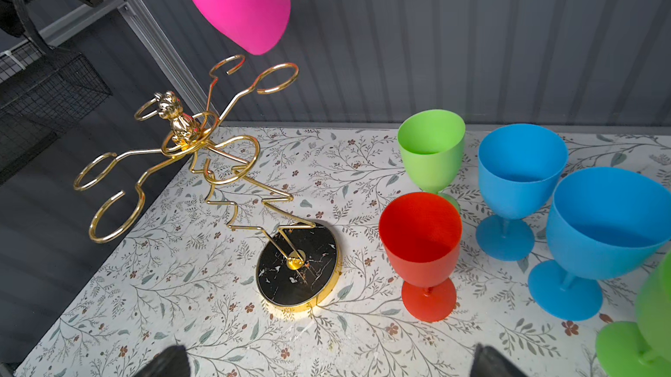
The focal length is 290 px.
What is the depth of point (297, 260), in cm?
49.9
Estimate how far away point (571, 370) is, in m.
0.323
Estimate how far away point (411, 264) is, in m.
0.284
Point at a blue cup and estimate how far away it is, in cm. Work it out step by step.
Location: (613, 216)
Edge pixels: (531, 295), (648, 178)
Size in pixels = sqrt((648 - 531)^2 + (295 - 178)^2) = 165 px
Actual size: about 18.2 cm
Depth = focal length * actual size / size in pixels = 290 * 18.2 / 165 = 32.0 cm
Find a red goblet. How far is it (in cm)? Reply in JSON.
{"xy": [419, 227], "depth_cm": 35.1}
